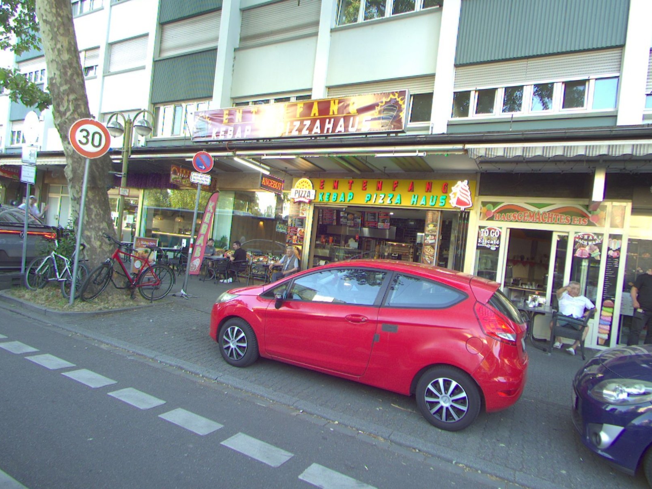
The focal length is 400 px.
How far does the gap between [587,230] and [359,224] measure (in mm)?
7272

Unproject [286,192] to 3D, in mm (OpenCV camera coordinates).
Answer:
(-1155, -1458, 11770)

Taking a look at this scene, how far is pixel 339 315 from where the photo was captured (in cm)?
421

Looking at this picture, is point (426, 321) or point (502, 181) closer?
point (426, 321)

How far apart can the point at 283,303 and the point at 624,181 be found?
737 cm

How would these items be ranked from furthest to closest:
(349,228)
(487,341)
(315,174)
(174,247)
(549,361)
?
1. (349,228)
2. (174,247)
3. (315,174)
4. (549,361)
5. (487,341)

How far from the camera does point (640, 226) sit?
27.4 feet

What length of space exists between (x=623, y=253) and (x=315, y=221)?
7140 mm

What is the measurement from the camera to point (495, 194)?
9.02m

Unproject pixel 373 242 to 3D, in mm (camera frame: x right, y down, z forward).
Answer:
(1932, -62, 16341)

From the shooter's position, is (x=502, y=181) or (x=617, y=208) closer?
(x=617, y=208)

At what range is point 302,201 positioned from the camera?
11353 mm

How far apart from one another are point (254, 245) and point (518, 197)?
8715 mm

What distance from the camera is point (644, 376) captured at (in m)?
3.13

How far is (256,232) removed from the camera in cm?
1430

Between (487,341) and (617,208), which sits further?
(617,208)

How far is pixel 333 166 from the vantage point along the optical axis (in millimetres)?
10411

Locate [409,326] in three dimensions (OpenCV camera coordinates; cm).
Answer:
(81, 76, 390)

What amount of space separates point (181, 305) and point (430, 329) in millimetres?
5444

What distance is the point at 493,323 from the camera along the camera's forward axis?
375 centimetres

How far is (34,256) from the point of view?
27.6 ft

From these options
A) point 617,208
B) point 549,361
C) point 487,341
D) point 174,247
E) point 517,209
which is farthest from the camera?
point 174,247

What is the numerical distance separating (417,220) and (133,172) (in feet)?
36.1
